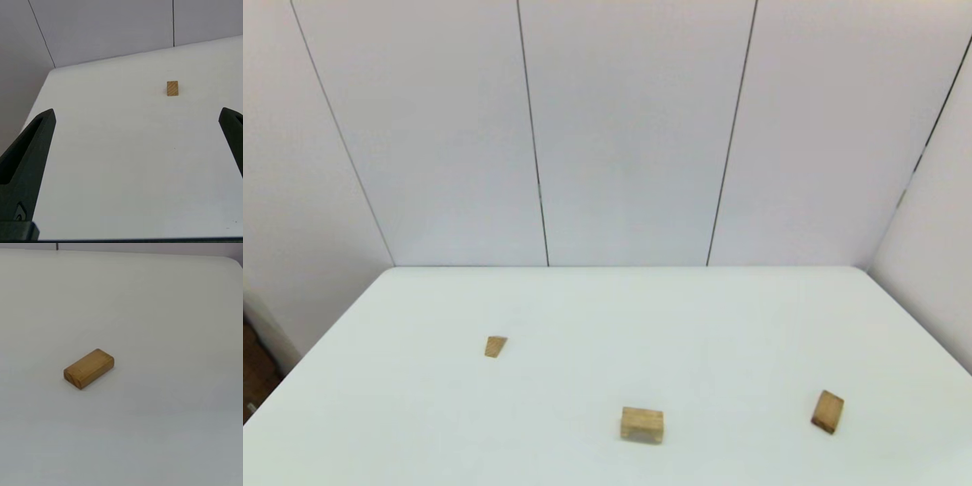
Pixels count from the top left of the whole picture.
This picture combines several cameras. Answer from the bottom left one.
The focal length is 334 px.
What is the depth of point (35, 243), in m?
0.679
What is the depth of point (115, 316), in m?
0.500
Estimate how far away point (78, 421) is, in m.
0.346
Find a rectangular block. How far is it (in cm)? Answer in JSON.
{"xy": [89, 368], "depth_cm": 38.6}
